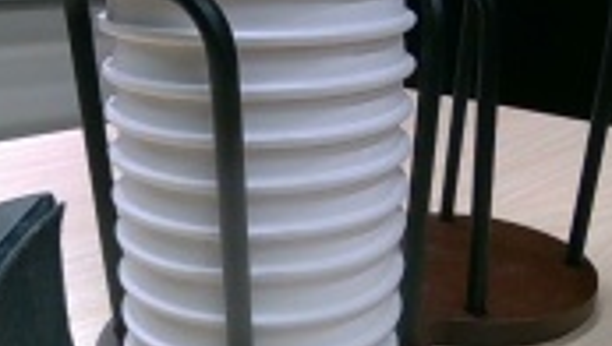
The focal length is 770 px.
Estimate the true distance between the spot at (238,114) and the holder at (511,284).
My estimate is 16.7 centimetres.
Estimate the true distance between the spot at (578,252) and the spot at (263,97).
My estimate is 18.4 centimetres.
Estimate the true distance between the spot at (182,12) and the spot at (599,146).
My estimate is 18.9 centimetres.
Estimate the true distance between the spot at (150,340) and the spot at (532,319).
My estimate is 13.4 centimetres.
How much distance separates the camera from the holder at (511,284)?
29.8 centimetres.
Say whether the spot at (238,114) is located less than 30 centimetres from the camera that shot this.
Yes
